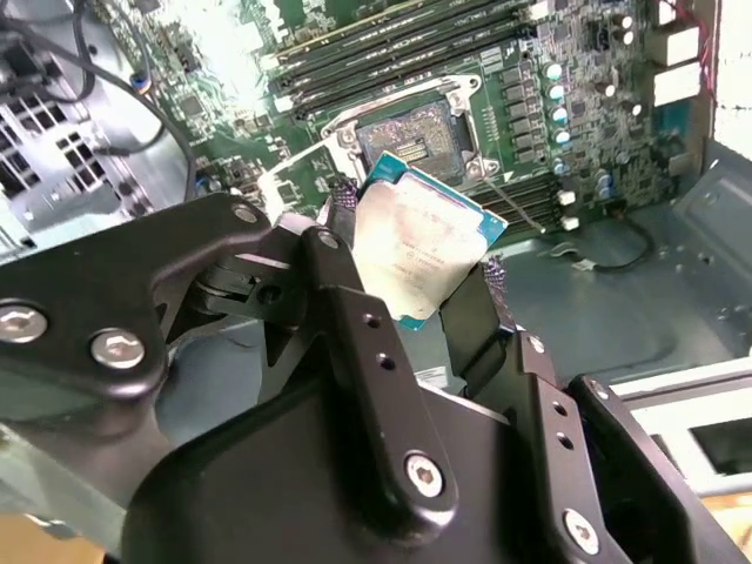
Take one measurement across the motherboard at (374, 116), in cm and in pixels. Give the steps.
Real size ≈ 30.7 cm
Edges: (169, 116), (665, 116)
Size in the image = 665 - 169 = 496 px
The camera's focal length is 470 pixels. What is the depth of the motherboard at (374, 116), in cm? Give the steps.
Distance = focal length * real size / size in the image = 470 * 30.7 / 496 = 29.1 cm
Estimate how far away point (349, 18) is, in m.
0.26
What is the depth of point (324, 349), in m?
0.09
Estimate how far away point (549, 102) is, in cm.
28.2
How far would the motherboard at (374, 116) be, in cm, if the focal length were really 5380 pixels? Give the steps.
Distance = focal length * real size / size in the image = 5380 * 30.7 / 496 = 333.0 cm
